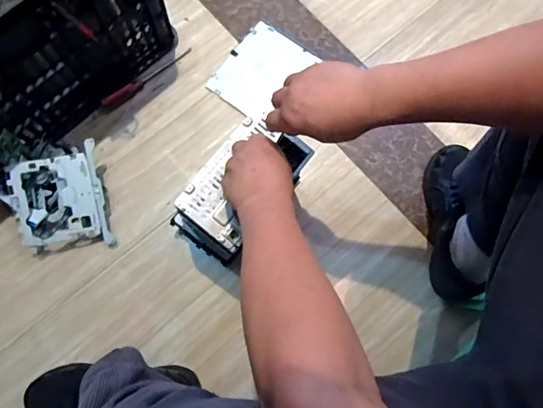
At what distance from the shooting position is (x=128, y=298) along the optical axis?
0.724m

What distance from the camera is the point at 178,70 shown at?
2.720ft

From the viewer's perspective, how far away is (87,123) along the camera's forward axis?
0.799m

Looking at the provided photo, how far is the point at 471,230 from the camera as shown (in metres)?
0.611

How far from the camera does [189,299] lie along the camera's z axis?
0.718m

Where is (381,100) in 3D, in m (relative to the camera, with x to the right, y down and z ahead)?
(0.100, -0.094, 0.388)

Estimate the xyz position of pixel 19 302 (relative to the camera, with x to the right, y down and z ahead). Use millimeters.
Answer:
(-446, 174, 731)

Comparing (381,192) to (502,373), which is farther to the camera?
(381,192)

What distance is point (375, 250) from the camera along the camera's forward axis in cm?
73.6

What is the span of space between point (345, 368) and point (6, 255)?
2.329ft

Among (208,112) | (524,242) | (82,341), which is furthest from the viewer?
(208,112)

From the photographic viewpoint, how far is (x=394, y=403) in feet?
1.202

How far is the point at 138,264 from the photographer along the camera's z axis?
0.730m

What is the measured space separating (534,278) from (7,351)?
78.9 centimetres

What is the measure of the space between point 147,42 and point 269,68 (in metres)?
0.236

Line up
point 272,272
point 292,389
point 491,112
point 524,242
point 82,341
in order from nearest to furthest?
point 292,389, point 272,272, point 491,112, point 524,242, point 82,341

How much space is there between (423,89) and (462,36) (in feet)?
1.877

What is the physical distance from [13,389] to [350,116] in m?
0.702

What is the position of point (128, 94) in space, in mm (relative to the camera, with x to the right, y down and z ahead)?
(-276, -211, 809)

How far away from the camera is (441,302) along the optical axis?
0.707 metres

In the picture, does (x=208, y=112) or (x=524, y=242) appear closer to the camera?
(x=524, y=242)

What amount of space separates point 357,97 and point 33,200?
0.600 meters

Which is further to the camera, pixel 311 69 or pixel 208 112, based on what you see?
pixel 208 112
